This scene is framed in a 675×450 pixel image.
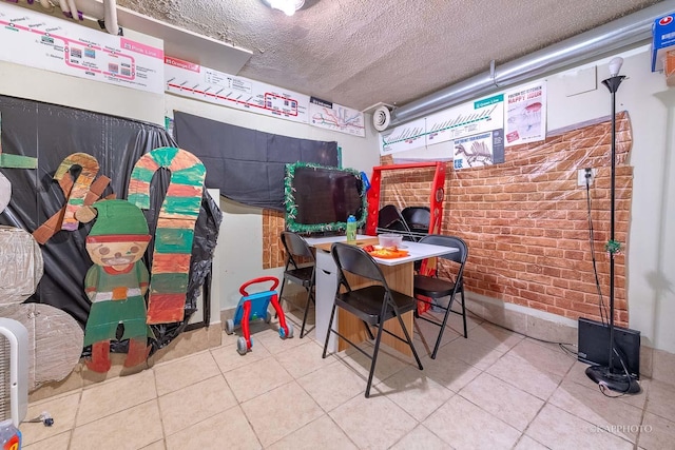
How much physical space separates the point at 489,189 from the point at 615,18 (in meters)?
1.34

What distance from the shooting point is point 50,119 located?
1.56 m

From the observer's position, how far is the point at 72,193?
5.26 feet

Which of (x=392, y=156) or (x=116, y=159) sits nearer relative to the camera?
(x=116, y=159)

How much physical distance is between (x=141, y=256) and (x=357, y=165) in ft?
8.09

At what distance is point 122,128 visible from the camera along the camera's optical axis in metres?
1.76

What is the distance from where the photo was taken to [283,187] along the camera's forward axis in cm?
276

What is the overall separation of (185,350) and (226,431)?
0.91 m

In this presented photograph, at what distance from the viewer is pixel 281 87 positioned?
2.76 meters

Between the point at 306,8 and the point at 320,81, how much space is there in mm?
982

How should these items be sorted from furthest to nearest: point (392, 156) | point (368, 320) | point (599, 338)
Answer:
point (392, 156) > point (599, 338) > point (368, 320)

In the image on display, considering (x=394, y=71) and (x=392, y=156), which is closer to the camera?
(x=394, y=71)

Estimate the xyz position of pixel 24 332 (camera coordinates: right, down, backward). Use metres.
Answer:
(-1.50, 0.51, -1.28)

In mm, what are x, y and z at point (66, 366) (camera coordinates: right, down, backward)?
(-1632, 853, -1609)

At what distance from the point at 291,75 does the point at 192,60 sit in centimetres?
83

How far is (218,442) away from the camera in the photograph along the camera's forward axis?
4.20 feet

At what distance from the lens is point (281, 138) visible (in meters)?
2.74

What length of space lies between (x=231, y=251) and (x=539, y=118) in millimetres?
2904

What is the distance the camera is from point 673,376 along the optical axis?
5.48ft

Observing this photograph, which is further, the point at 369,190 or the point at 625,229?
the point at 369,190

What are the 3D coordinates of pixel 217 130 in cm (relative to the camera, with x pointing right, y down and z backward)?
(-106, -84, -236)

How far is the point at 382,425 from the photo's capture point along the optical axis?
1.38 meters

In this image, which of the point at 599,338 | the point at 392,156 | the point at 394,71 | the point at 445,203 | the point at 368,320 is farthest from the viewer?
the point at 392,156
